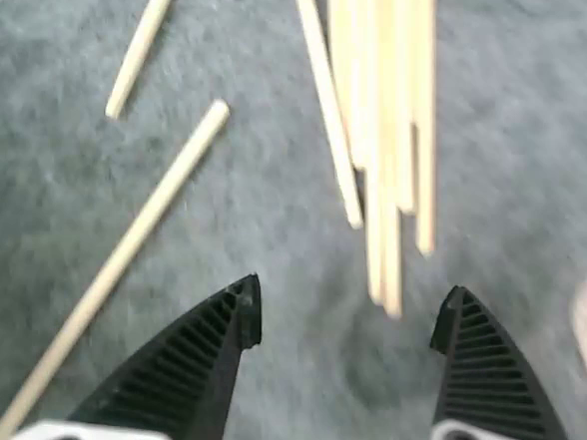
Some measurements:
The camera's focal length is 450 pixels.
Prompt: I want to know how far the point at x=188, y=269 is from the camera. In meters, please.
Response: 0.160 metres

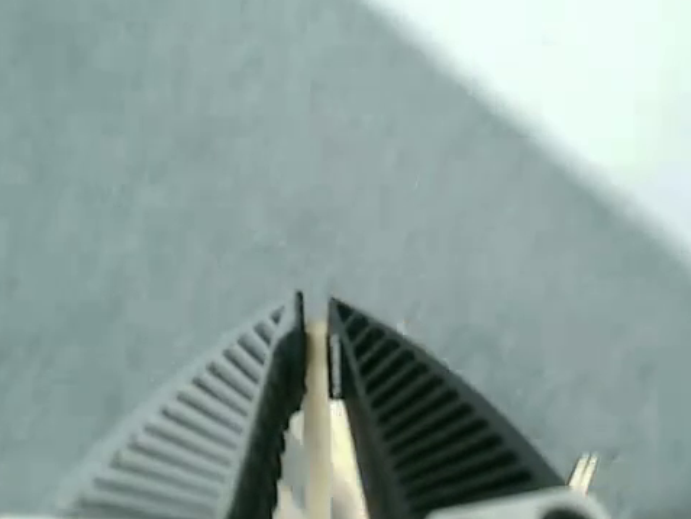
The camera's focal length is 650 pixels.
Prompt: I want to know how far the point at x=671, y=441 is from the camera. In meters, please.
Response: 0.405 metres

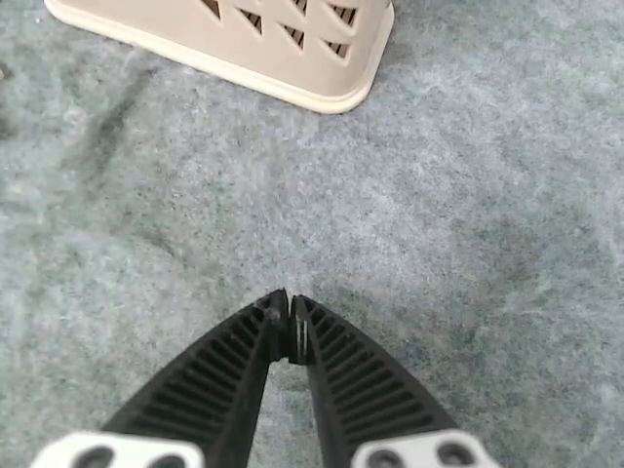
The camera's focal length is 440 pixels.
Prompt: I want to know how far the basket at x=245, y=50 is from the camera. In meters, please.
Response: 0.168 metres

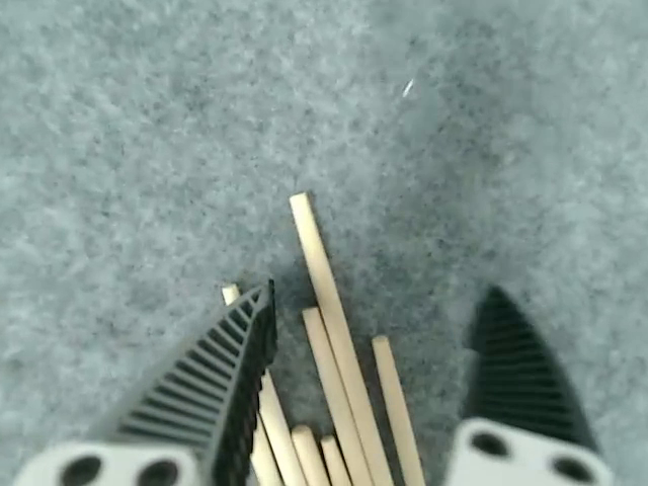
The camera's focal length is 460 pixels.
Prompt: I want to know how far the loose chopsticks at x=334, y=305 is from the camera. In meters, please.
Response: 0.125 metres

